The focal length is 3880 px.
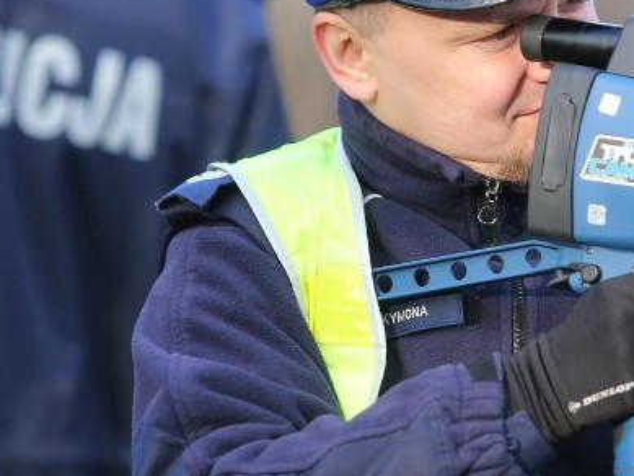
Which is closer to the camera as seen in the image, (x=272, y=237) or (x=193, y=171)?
(x=272, y=237)

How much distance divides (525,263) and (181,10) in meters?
2.21

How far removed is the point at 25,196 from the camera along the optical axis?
20.3 ft

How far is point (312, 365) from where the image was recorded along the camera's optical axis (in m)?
4.48

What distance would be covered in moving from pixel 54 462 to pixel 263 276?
1.75 meters

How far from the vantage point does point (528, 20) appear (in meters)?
4.47

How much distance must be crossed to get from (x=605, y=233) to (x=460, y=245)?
453 millimetres

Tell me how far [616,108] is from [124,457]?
2384mm

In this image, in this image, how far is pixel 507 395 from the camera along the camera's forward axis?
4.15 m

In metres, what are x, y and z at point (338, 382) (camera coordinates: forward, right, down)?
(4.51, 0.02, 0.17)

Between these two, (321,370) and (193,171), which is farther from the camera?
(193,171)

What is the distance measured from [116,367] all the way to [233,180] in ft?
5.95

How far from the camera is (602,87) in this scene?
4.24 meters

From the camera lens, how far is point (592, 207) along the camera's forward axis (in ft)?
13.8

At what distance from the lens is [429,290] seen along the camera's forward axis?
14.8 feet

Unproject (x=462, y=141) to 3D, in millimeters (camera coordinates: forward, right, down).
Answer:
(4625, 173, -116)

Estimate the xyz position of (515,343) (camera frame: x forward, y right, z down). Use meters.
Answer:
(4.55, 0.23, 0.12)

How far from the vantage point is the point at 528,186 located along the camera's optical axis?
4.45 metres

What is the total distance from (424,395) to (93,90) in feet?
7.53

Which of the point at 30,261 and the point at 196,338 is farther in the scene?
the point at 30,261

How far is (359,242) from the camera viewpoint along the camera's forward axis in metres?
4.57
